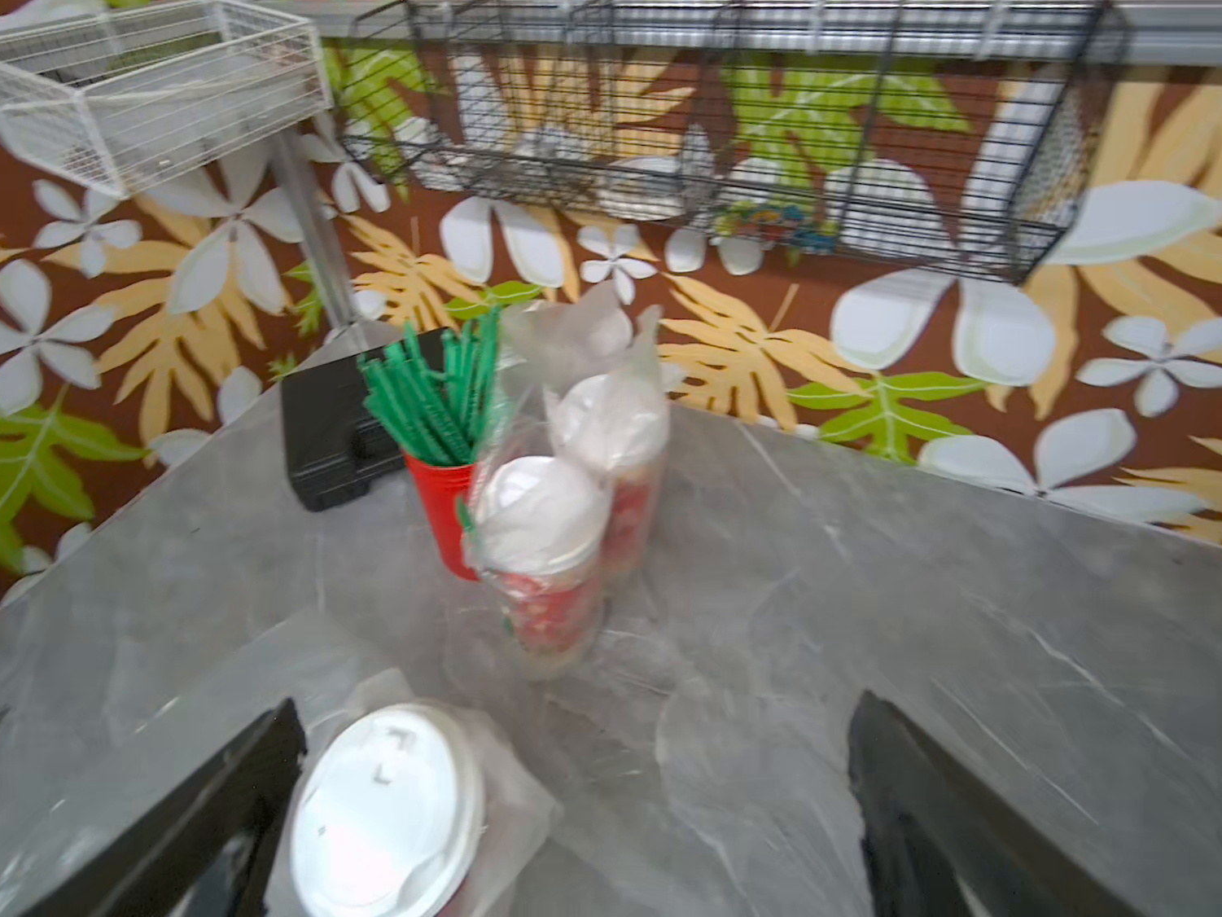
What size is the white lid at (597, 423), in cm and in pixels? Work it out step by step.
True span ≈ 9.2 cm
Opposite edges: (550, 429), (669, 416)
Apparent span = √((669 - 550)² + (429 - 416)²) = 120 px
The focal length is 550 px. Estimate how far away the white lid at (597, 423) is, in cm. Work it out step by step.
Depth = focal length · true span / apparent span = 550 · 9.2 / 120 = 42.2 cm
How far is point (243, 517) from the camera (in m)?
0.62
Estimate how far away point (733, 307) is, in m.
0.62
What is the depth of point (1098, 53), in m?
0.36
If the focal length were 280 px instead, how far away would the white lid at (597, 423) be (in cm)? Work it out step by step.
Depth = focal length · true span / apparent span = 280 · 9.2 / 120 = 21.5 cm
